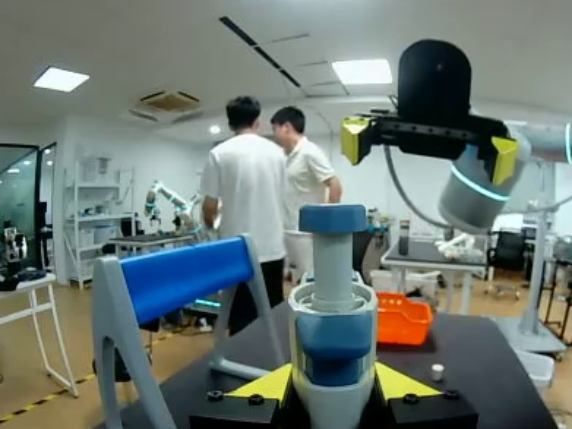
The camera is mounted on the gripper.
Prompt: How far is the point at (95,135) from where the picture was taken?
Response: 418.2 cm

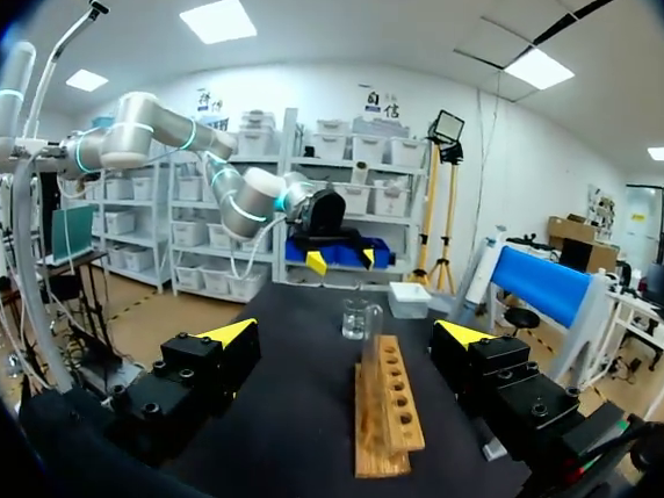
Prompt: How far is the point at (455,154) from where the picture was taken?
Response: 181.5 cm

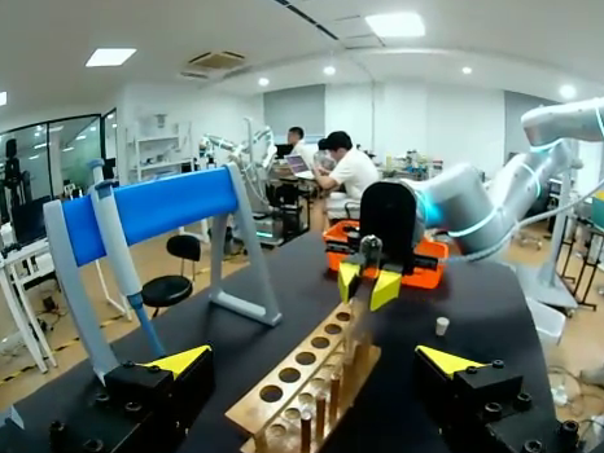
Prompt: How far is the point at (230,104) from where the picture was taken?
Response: 554.7 cm

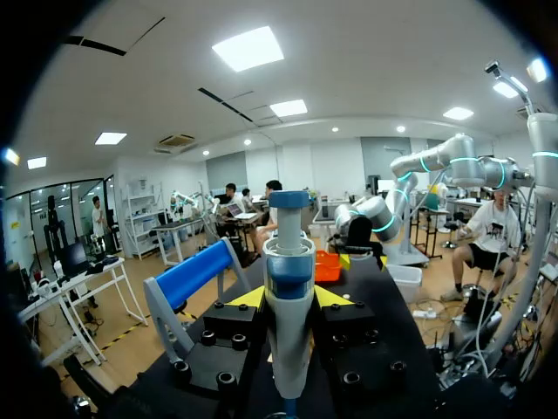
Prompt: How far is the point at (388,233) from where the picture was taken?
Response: 61.7 cm

